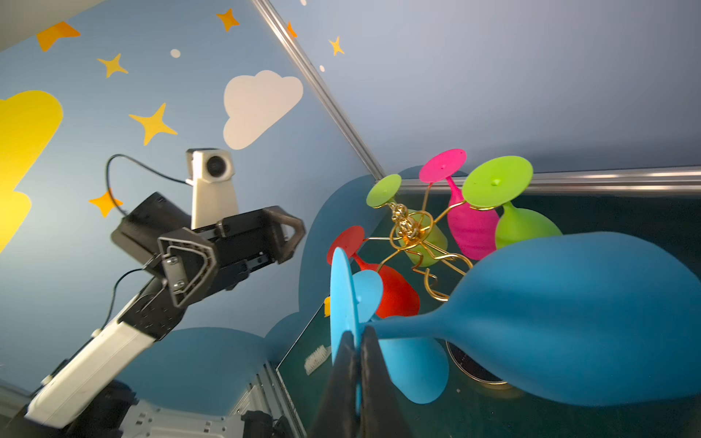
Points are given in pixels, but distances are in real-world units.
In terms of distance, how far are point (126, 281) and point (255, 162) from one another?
0.434 m

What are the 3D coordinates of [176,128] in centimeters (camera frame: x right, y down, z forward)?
(-47.8, -18.3, 66.4)

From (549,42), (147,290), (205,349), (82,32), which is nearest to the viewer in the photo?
(147,290)

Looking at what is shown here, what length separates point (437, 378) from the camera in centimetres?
31.6

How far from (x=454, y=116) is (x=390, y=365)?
53.7 centimetres

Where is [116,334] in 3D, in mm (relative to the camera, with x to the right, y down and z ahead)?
(-298, 158, 310)

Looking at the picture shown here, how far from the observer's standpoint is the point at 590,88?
16.31 inches

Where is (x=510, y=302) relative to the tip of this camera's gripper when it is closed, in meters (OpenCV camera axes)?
(0.072, -0.008, 0.016)

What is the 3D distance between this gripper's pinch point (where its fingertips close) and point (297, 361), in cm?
76.4

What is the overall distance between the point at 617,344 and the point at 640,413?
382 mm

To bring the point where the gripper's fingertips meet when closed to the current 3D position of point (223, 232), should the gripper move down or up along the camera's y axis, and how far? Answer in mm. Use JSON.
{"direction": "up", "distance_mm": 21}

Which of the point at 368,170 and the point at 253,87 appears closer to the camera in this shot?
the point at 253,87

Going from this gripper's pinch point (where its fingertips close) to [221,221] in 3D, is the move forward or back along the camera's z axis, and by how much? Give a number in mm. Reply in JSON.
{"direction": "forward", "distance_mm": 155}

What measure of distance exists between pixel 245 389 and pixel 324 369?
13.33 inches

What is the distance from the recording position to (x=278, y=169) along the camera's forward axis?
81.6cm

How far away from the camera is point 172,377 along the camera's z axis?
0.684 meters

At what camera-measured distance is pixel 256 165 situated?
77.9cm

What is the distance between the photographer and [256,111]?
772 millimetres

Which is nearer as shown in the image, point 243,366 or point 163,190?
point 163,190

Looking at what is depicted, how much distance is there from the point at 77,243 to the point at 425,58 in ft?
2.940

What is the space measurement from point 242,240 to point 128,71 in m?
0.656

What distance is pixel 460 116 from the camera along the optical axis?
60.3 centimetres

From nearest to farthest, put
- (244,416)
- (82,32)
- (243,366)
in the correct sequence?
(244,416) → (82,32) → (243,366)

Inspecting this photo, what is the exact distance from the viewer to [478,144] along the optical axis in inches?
24.78

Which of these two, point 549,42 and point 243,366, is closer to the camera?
point 549,42

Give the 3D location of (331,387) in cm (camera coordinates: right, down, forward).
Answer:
(-0.6, 4.7, 6.6)

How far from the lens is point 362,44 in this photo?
63.4 centimetres
